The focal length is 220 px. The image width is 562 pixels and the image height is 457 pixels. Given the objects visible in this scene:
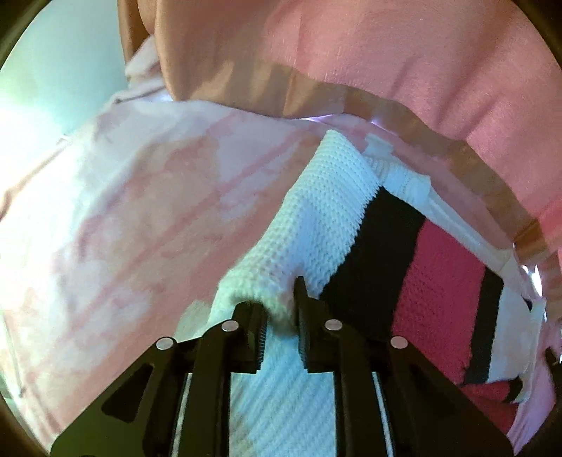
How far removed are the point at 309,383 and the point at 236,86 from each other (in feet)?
1.019

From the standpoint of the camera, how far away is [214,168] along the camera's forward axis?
0.201 m

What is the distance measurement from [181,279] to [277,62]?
0.808 feet

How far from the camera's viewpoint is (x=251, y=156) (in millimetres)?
214

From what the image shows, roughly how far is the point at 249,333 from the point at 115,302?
0.430ft

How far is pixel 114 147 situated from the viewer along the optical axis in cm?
20.1

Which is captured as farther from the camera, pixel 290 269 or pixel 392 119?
pixel 392 119

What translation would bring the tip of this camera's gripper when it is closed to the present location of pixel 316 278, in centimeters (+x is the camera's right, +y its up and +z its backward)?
(2.3, 0.4, -0.4)

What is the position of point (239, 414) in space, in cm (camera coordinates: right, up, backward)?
(-2.5, -11.4, -9.6)

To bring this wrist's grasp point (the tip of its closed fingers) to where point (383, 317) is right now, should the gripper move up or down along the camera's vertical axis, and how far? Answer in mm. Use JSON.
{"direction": "down", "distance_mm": 27}

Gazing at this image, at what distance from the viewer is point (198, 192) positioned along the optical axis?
0.186 m

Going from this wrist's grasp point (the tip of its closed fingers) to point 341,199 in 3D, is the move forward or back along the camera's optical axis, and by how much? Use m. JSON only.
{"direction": "forward", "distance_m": 0.029}

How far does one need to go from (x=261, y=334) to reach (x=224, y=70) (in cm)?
28.0

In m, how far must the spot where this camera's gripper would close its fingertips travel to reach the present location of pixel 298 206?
0.052

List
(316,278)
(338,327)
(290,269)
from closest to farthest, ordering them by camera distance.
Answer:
(338,327) → (290,269) → (316,278)

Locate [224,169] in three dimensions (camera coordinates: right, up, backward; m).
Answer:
(-0.055, 0.061, -0.202)

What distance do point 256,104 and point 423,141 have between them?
22.4 centimetres

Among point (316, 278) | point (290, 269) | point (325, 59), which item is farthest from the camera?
point (325, 59)

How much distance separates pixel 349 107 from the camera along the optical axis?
8.96 inches

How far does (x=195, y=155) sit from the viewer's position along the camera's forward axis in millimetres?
206

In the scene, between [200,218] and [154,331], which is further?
[200,218]

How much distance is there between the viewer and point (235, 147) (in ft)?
0.714

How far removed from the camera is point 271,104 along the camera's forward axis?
0.797ft

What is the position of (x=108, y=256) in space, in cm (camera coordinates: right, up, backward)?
(-15.0, -2.2, -14.3)

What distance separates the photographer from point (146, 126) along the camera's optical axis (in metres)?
0.222

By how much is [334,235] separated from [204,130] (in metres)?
0.192

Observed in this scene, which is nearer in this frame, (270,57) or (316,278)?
(316,278)
